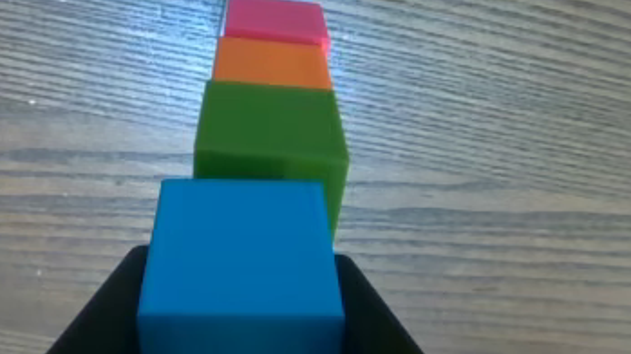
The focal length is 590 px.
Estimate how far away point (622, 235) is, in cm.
23.5
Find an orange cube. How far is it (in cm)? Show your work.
Position in the image: (254, 62)
Endpoints: (216, 58), (326, 68)
Size in the image = √((326 − 216)² + (68 − 58)²) = 110 px
Actual size ≈ 2.4 cm
Depth = focal length × actual size / size in the image = 590 × 2.4 / 110 = 12.9 cm
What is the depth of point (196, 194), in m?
0.089
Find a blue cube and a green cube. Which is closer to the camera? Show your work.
Blue cube: pixel (243, 311), depth ≈ 7.2 cm
Green cube: pixel (270, 136), depth ≈ 10.1 cm
Depths: 7.2 < 10.1
Closer: blue cube
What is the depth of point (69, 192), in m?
0.234
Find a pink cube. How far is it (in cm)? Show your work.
Position in the image: (266, 18)
Endpoints: (228, 11), (326, 30)
Size in the image = √((326 − 228)² + (30 − 11)²) = 100 px
Actual size ≈ 2.5 cm
Depth = focal length × actual size / size in the image = 590 × 2.5 / 100 = 14.8 cm
